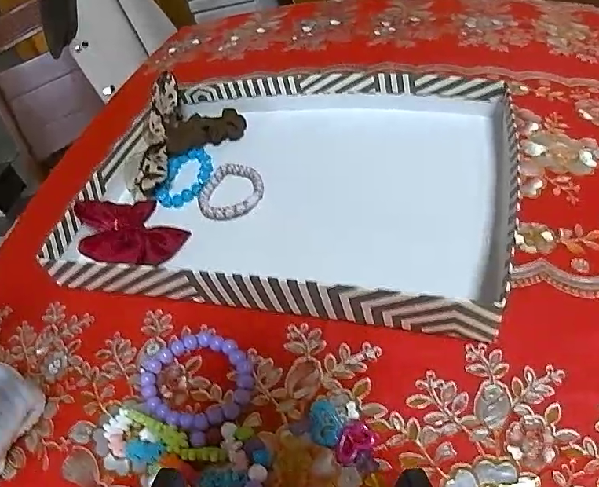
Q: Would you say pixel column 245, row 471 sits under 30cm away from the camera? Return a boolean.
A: true
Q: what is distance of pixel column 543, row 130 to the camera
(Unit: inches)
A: Maybe 14.4in.
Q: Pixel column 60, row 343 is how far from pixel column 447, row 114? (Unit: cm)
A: Somewhere around 35.9cm.
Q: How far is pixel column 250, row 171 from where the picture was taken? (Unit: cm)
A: I'd estimate 38.5cm.
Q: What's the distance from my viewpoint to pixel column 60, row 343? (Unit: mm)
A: Depth: 321mm.
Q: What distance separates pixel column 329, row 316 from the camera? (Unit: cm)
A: 27.8cm from the camera.
